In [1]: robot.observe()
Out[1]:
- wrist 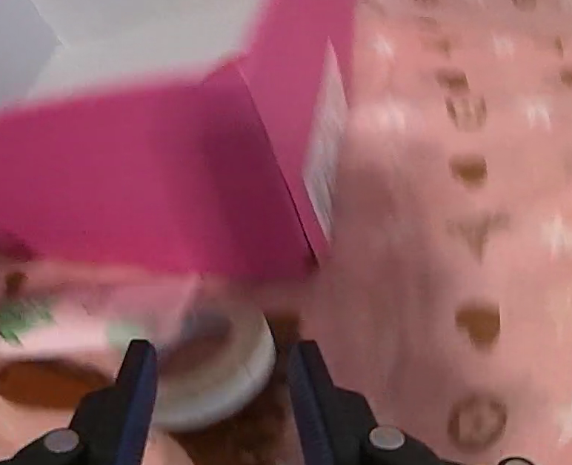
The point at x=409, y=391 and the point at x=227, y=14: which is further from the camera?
Farther: the point at x=227, y=14
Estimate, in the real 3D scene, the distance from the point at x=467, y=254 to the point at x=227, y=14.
Approximately 10.3 inches.
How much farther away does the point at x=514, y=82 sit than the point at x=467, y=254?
2.1 inches farther.
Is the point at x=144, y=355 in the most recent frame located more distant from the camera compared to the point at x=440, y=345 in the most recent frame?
no
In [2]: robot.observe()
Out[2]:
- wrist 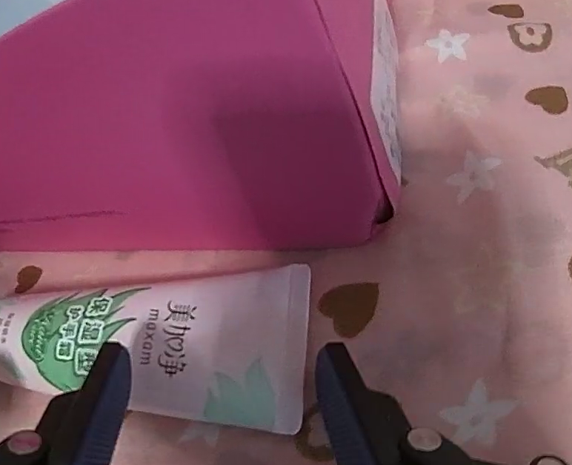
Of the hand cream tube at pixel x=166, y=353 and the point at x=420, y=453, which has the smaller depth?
The point at x=420, y=453, by the look of it.
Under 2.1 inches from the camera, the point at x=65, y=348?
no
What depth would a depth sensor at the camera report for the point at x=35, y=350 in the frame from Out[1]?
Close to 6.4 inches.
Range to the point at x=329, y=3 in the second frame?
Roughly 3.3 inches.
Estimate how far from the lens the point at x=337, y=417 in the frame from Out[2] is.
3.8 inches from the camera.
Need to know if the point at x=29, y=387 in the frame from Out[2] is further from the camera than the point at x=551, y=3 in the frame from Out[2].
no
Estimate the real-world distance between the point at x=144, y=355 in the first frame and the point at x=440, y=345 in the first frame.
Estimated: 4.1 inches.
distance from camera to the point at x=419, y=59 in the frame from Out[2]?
I'd estimate 7.2 inches.
